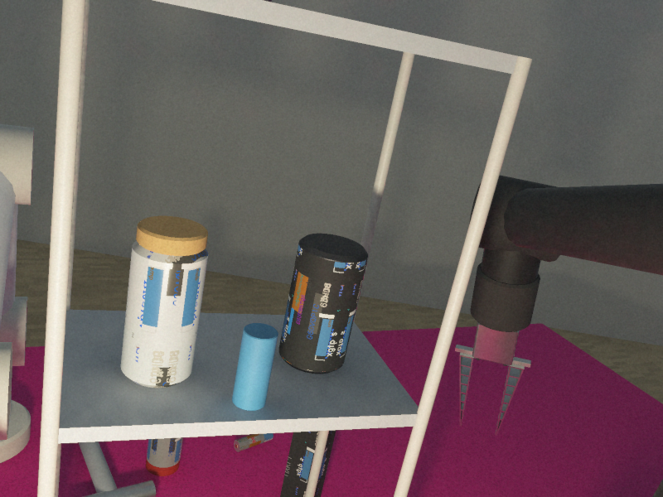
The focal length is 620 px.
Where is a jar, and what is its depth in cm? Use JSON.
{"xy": [164, 301], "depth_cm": 48.9}
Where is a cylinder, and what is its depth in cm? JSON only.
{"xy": [254, 366], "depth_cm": 50.2}
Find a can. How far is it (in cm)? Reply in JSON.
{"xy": [321, 302], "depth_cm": 56.5}
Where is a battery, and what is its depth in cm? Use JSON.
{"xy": [251, 441], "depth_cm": 97.6}
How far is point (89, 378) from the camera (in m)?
0.515
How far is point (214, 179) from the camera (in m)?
3.040
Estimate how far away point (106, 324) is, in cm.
60.5
